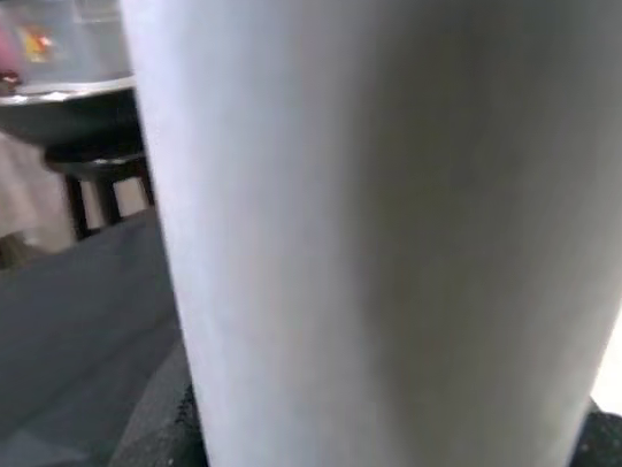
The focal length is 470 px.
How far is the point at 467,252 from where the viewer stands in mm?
47

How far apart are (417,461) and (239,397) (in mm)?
24

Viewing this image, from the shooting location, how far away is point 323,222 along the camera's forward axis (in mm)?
46

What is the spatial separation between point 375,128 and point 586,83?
20mm

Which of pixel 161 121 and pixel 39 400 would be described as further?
pixel 39 400

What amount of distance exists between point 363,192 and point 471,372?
26 mm

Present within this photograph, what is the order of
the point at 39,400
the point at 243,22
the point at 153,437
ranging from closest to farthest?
the point at 243,22 → the point at 153,437 → the point at 39,400

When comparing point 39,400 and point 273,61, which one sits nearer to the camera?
point 273,61

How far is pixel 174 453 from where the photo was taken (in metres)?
0.060

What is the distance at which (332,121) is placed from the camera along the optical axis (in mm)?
42

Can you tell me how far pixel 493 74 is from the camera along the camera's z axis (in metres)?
0.041

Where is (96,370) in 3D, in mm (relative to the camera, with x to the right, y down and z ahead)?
(-133, 85, 283)

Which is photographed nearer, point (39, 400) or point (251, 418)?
point (251, 418)

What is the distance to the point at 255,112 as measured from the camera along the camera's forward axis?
0.142 feet

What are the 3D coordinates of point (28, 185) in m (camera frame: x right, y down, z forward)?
(-0.463, -0.078, 0.748)

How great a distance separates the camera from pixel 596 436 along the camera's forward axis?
0.066 meters

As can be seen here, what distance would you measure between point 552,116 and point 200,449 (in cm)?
5.9

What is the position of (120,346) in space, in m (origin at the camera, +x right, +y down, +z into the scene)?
(-0.125, 0.074, 0.301)

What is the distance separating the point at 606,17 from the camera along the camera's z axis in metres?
0.040

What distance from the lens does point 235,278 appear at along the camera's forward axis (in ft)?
0.170

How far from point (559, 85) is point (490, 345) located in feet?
0.092

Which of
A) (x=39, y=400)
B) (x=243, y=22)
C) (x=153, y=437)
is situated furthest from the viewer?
(x=39, y=400)
